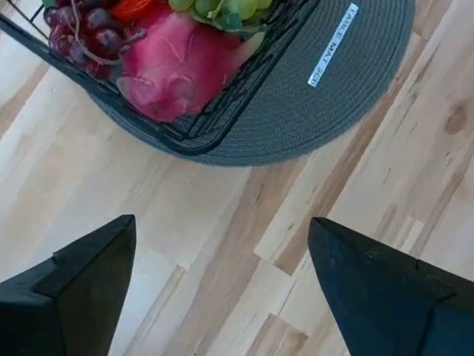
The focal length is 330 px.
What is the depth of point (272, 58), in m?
0.205
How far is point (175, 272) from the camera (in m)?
0.321
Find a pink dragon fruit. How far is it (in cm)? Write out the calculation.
Pixel: (182, 62)
Edge pixels: (124, 52), (225, 81)
Apparent span = sqrt((225 - 124)**2 + (81 - 52)**2) = 105 px
Actual span ~ 8.2 cm
Depth = focal length * actual span / apparent span = 330 * 8.2 / 105 = 25.8 cm
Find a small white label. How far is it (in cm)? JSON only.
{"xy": [338, 35], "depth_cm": 33.8}
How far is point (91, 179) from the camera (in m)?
0.325
